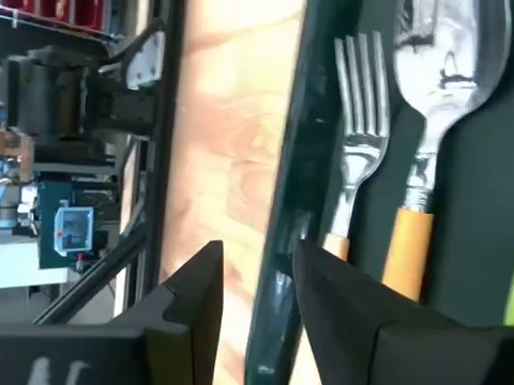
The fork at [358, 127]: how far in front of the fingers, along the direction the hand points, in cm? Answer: 6.2 cm more.
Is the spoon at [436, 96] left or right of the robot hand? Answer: For the spoon at [436, 96], it's right.
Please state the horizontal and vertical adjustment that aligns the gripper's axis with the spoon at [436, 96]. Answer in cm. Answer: The gripper should go 6.8 cm right and 4.5 cm up.
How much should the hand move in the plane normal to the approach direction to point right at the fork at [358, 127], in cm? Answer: To center the fork at [358, 127] on the tool axis, the gripper moves 5.1 cm right and 2.9 cm up.
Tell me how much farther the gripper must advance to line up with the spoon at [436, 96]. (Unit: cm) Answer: 3.5 cm ahead.
